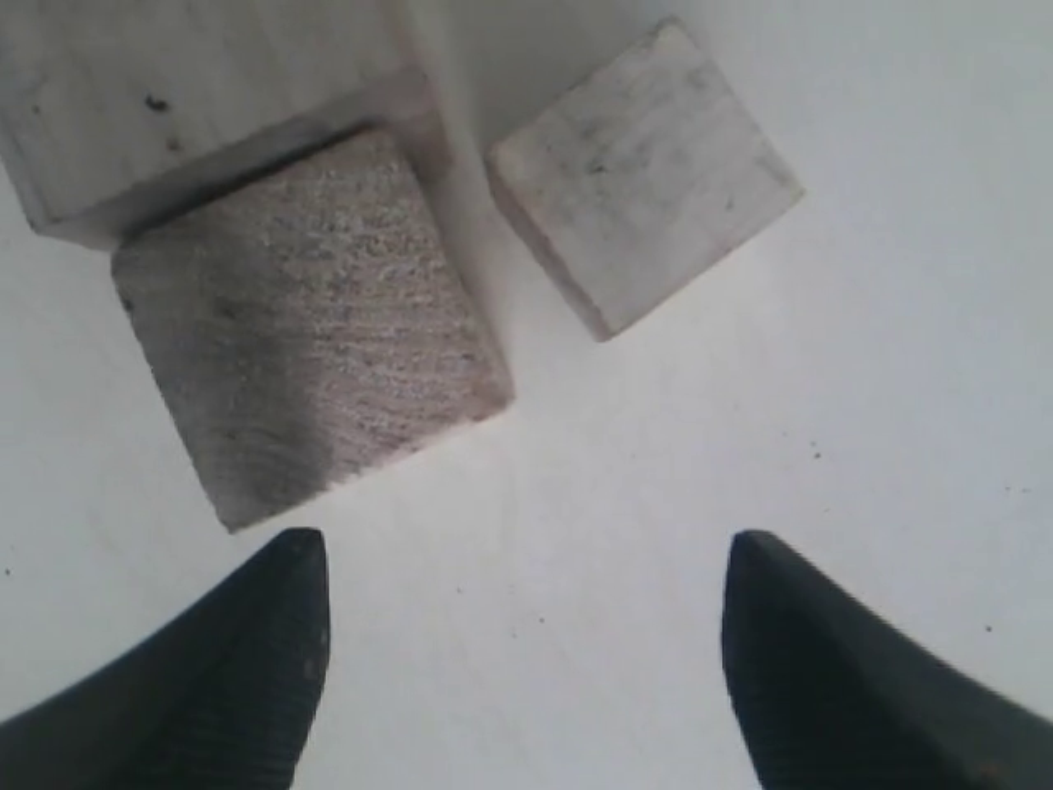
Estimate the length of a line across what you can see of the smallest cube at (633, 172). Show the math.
True span ≈ 3.5 cm
Edges: (572, 89), (705, 269)
Span in pixels = √((705 - 572)² + (269 - 89)²) = 224 px
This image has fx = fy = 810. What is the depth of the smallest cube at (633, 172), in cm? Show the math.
Distance from the camera = focal length · true span / span in pixels = 810 · 3.5 / 224 = 12.7 cm
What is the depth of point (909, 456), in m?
0.170
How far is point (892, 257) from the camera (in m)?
0.169
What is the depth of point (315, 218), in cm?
11.8
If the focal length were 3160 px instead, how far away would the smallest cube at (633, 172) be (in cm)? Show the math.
Distance from the camera = focal length · true span / span in pixels = 3160 · 3.5 / 224 = 49.4 cm
